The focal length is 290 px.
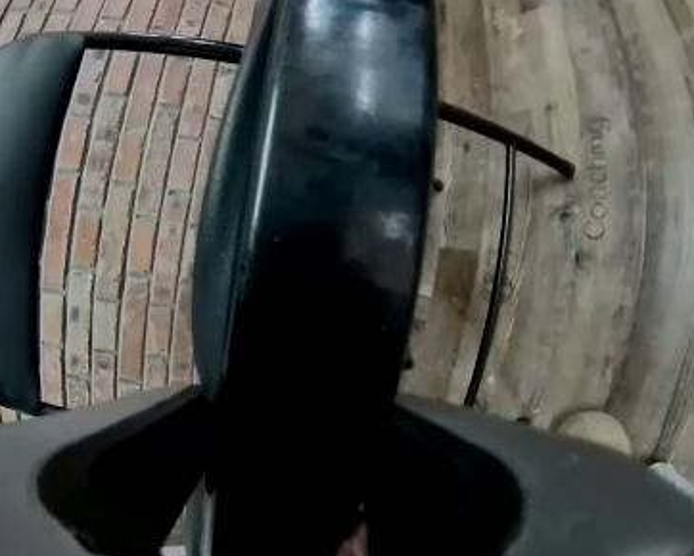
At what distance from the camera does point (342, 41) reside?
7.2 centimetres

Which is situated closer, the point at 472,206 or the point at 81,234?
the point at 81,234

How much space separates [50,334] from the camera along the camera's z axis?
407 millimetres

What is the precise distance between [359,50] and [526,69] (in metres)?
0.661

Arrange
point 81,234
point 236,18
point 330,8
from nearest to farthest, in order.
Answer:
point 330,8 < point 81,234 < point 236,18

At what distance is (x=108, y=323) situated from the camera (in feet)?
1.562

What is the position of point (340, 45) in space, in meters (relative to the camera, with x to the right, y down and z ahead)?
(0.001, -0.069, 0.072)

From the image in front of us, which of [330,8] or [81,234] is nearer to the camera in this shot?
[330,8]

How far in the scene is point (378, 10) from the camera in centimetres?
7.3

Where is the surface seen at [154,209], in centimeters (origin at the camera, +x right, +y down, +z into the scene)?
(-38.6, -13.4, 49.3)

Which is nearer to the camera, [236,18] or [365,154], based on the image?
[365,154]

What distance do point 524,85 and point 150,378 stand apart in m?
1.013

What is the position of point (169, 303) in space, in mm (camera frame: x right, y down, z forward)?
(-372, 64, 546)

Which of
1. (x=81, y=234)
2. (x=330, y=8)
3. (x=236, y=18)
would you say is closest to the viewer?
(x=330, y=8)

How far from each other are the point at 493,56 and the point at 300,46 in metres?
0.730

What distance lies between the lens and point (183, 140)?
1.635 ft

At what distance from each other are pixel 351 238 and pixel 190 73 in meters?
0.667

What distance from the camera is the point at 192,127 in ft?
1.653

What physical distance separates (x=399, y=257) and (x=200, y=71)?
2.219ft

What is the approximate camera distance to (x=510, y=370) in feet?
1.711

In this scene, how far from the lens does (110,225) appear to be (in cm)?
44.7

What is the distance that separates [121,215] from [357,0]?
59.3 cm

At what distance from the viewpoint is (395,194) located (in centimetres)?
8.3
